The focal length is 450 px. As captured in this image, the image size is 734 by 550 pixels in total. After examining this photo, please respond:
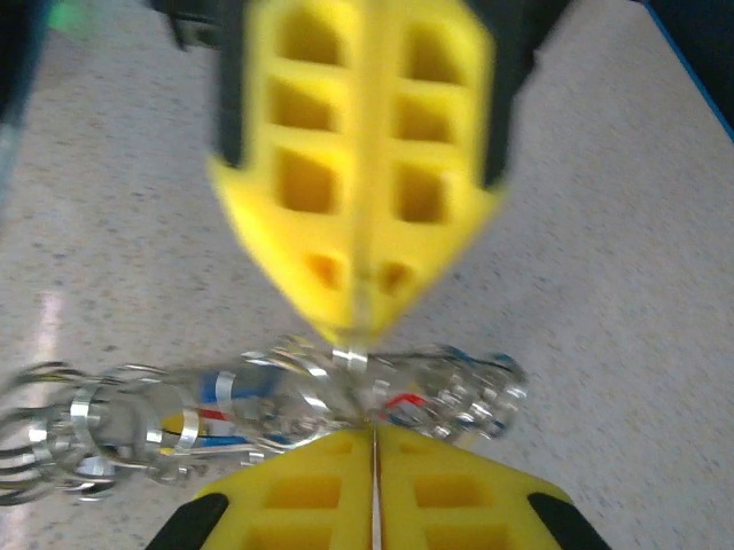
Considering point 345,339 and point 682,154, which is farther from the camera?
point 682,154

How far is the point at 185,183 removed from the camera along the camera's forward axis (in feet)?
0.956

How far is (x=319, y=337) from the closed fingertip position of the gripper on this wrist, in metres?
0.178

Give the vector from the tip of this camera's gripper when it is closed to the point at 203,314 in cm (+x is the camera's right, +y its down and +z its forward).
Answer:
(-9.6, -1.5, 16.2)

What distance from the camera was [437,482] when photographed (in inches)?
2.79

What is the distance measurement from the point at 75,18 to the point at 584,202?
1.425ft

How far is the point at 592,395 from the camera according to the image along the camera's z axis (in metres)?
0.306

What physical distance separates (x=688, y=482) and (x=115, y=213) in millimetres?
407

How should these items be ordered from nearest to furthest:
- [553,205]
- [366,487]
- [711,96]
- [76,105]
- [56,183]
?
[366,487]
[56,183]
[76,105]
[553,205]
[711,96]

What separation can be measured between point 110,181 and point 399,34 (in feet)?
0.865

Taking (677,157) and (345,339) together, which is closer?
(345,339)

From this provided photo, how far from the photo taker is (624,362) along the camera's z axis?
327 millimetres

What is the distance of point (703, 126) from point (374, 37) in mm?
626

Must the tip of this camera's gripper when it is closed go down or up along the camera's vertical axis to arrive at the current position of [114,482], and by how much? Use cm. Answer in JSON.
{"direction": "down", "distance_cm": 6.0}

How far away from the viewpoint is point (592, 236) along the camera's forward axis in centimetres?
38.2

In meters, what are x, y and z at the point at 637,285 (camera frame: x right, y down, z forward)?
(0.223, 0.005, 0.370)

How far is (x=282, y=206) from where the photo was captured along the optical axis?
0.074 m

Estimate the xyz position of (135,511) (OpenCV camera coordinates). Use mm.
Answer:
(-107, 107, 204)

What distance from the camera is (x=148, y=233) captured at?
269mm

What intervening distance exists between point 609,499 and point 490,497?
271 millimetres

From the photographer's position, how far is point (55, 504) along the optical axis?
0.647 ft

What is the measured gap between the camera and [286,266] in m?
0.075

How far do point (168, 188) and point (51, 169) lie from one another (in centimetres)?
6.7

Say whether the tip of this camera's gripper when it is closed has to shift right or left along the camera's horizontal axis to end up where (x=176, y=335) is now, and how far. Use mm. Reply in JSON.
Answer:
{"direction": "left", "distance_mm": 107}

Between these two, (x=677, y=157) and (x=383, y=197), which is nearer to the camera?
(x=383, y=197)

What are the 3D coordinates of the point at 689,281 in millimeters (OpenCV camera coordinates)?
(283, 1, 392)

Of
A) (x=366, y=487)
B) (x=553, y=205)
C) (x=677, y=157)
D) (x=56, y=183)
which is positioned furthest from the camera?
(x=677, y=157)
